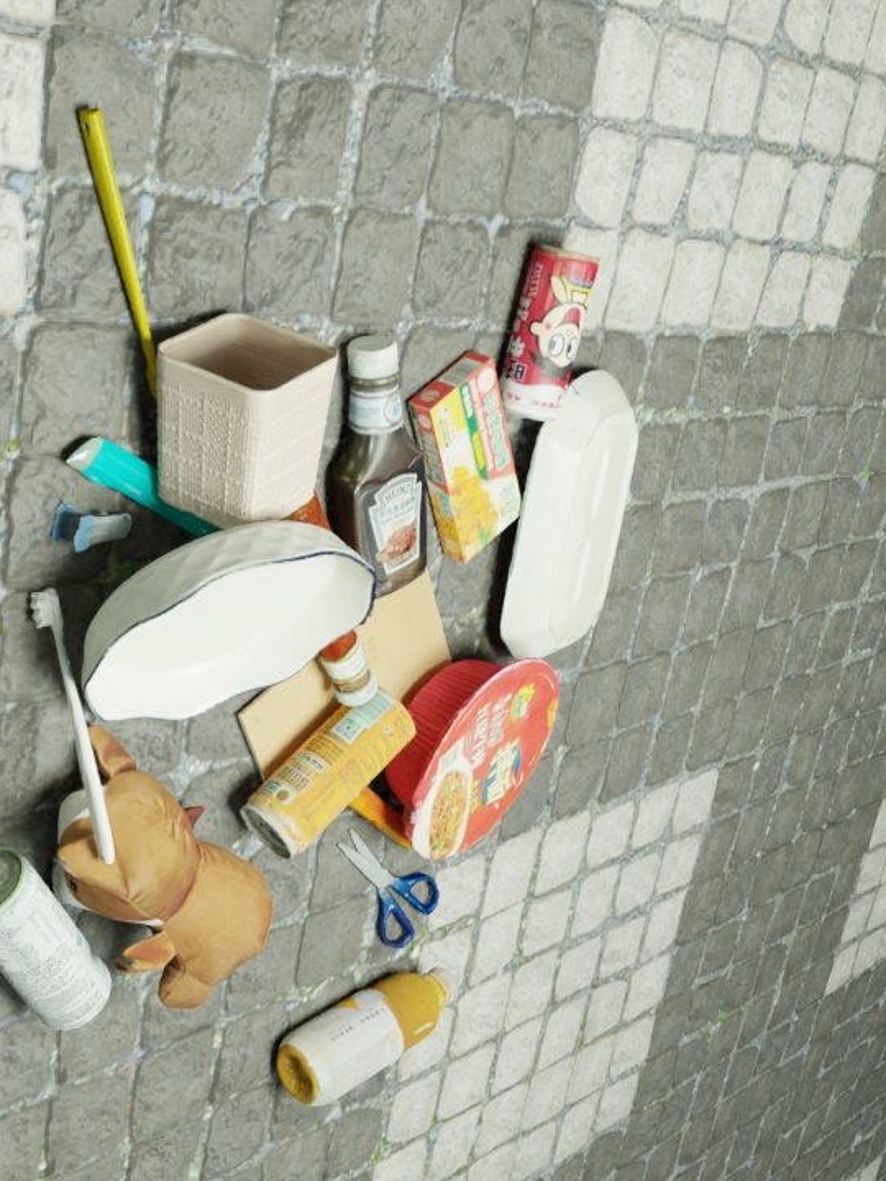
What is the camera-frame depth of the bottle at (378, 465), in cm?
111.7
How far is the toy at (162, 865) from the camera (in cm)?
104.9
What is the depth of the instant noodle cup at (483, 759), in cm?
127.8
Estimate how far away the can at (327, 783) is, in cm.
116.6
